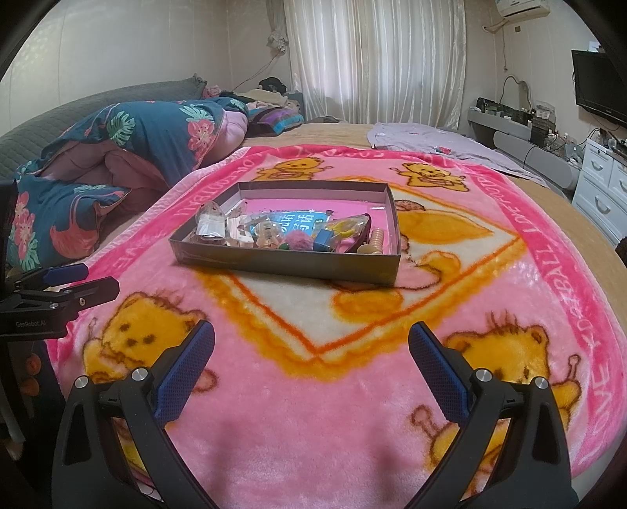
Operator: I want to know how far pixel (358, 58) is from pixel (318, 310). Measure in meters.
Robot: I get 2.820 m.
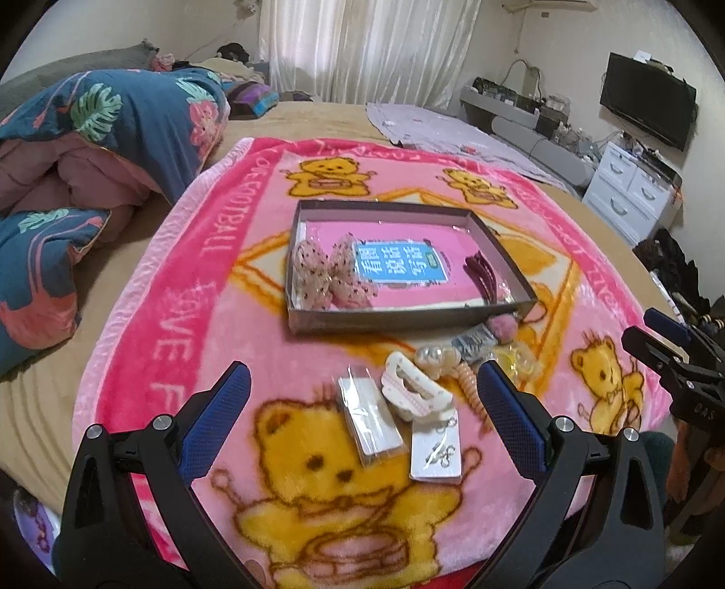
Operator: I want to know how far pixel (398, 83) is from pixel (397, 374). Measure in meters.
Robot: I get 2.885 m.
